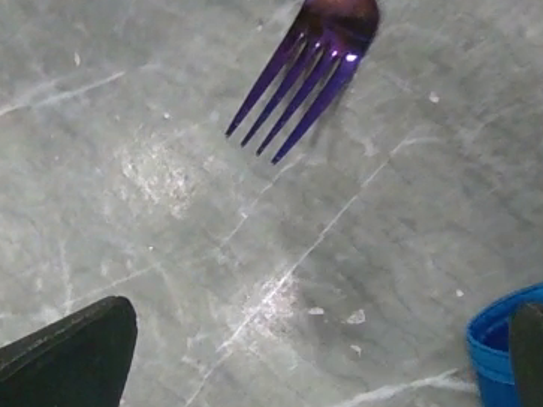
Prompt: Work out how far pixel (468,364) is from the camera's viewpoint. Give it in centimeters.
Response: 19.3 centimeters or so.

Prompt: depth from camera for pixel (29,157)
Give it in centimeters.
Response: It's roughly 23.6 centimeters from the lens.

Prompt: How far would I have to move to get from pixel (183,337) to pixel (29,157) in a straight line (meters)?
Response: My estimate is 0.082 meters.

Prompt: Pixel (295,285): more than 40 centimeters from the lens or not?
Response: nope

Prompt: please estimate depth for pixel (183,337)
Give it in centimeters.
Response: Around 22.3 centimeters.

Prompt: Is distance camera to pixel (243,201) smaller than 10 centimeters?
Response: nope

